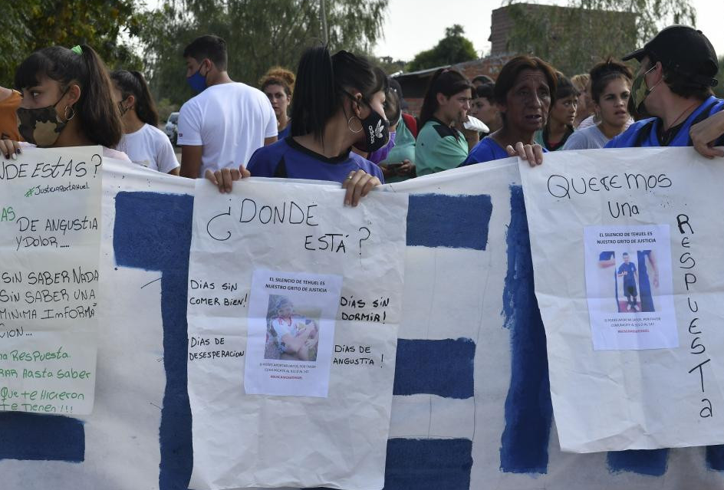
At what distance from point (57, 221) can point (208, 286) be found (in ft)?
1.62

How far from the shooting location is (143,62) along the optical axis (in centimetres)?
2313

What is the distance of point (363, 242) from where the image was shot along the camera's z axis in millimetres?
2814

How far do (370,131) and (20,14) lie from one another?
1049cm

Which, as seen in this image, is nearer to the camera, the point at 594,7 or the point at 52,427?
the point at 52,427

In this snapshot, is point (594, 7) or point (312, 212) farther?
point (594, 7)

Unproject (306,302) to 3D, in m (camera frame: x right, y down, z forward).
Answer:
(-0.17, 0.17, 2.78)

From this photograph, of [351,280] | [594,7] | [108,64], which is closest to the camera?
[351,280]

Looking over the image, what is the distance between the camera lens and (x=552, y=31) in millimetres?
21112

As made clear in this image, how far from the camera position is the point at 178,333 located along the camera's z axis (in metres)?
2.80

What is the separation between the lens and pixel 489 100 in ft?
23.0

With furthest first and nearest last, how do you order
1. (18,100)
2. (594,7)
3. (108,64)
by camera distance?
(594,7), (108,64), (18,100)

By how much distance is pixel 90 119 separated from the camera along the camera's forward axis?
3028mm

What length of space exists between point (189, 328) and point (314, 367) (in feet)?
1.26

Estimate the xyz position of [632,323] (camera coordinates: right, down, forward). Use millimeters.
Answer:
(829, 242, 2894)

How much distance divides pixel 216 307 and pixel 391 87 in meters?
3.32

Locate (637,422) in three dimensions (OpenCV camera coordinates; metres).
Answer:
(0.84, 0.54, 2.87)

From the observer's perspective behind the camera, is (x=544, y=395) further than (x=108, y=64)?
No

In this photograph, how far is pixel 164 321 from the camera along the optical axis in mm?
2804

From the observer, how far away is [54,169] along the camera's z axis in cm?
279

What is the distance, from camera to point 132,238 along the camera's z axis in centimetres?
281

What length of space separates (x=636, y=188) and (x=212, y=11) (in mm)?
33035

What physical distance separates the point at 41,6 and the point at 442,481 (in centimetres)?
1262
